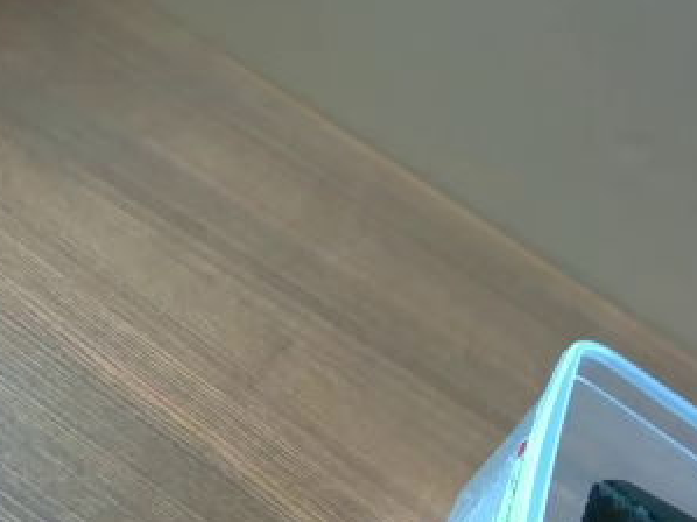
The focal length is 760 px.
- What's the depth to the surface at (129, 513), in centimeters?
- 27.3 centimeters
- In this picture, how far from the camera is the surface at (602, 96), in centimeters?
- 58.8 centimeters
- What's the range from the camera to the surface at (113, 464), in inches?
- 11.2 inches
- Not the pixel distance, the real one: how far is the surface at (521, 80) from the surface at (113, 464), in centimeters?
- 43.9 centimeters
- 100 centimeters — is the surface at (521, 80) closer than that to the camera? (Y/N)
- Y
